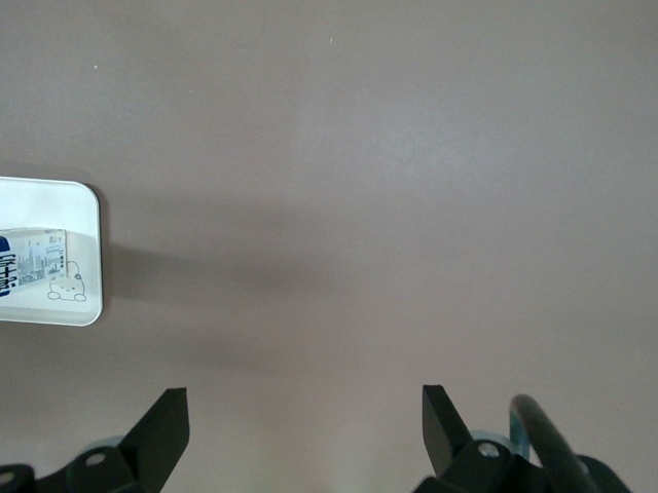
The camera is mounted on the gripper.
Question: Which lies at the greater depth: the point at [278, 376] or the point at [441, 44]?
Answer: The point at [278, 376].

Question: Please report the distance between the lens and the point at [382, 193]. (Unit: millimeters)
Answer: 567 millimetres.

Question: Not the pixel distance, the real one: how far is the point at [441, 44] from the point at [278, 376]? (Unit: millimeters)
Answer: 535 millimetres.

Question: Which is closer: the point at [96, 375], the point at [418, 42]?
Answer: The point at [418, 42].

